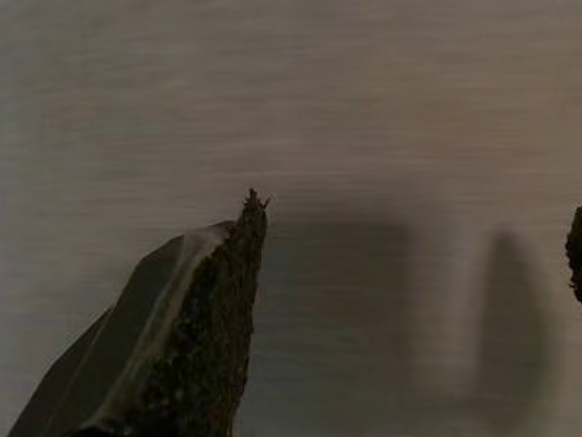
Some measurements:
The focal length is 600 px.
- What distance separates the grey pillow at (329, 58) from the camera? A rough figure will do.
- The depth is 6 in.
- The spot at pixel (77, 415) to the grey pillow at (329, 58), how far? A rough figure will do.
- My estimate is 4 in.
- What is the distance between the camera and the spot at pixel (250, 240)? A rough figure will do.
- Around 4 in.
